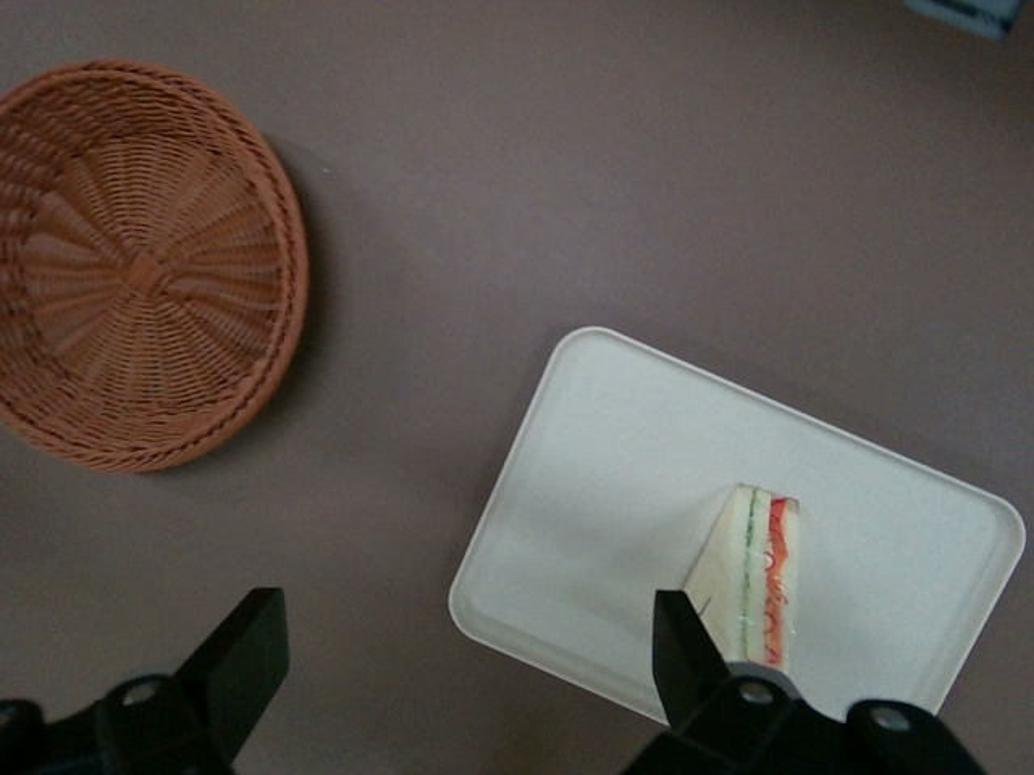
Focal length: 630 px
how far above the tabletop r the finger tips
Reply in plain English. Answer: The fingertips are 326mm off the tabletop.
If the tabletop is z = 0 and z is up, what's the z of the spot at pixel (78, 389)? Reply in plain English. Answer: Measured up from the tabletop, the spot at pixel (78, 389) is at 17mm.
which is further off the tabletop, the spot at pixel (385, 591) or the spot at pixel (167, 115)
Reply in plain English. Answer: Of the spot at pixel (385, 591) and the spot at pixel (167, 115), the spot at pixel (167, 115) is higher.
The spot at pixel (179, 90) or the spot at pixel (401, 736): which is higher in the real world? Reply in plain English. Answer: Of the spot at pixel (179, 90) and the spot at pixel (401, 736), the spot at pixel (179, 90) is higher.
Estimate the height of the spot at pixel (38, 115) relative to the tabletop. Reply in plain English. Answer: The spot at pixel (38, 115) is 43mm above the tabletop.
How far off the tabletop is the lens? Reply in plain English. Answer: The lens's height over the tabletop is 484mm.
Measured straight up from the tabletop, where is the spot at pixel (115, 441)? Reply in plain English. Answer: Relative to the tabletop, the height of the spot at pixel (115, 441) is 39mm.
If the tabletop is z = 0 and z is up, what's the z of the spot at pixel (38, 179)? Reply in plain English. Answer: Measured up from the tabletop, the spot at pixel (38, 179) is at 20mm.
